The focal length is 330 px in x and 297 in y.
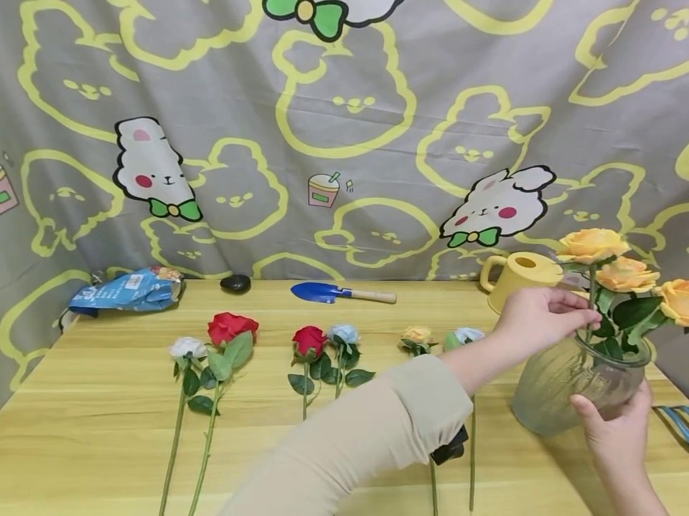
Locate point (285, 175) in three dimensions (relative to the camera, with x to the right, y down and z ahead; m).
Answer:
(-0.099, -0.154, 0.563)

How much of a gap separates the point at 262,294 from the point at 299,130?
348mm

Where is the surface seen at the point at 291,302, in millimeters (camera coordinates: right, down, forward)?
(-102, 97, 648)

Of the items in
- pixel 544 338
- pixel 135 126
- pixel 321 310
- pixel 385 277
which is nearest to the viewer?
pixel 544 338

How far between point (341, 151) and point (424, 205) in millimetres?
181

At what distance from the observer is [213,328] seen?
53.2cm

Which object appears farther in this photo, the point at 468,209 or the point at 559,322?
the point at 468,209

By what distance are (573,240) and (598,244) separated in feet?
0.075

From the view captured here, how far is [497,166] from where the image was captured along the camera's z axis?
1.797 ft

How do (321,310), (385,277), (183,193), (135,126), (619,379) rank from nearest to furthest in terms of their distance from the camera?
(619,379), (135,126), (183,193), (321,310), (385,277)

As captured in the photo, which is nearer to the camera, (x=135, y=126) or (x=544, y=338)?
(x=544, y=338)

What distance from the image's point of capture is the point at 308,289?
2.238ft

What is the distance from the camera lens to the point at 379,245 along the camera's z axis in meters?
0.652

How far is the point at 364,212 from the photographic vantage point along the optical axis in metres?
0.603

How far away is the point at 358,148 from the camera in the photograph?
1.735ft

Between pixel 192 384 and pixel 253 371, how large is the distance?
8.8cm

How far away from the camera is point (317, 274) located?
0.711 metres

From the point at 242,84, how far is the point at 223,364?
0.445 metres

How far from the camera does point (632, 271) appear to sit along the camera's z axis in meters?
0.341

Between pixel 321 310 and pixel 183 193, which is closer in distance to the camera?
pixel 183 193

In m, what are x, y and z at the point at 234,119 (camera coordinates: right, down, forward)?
(-0.163, -0.227, 0.494)

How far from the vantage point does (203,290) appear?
2.169ft

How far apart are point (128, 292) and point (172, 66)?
1.332ft
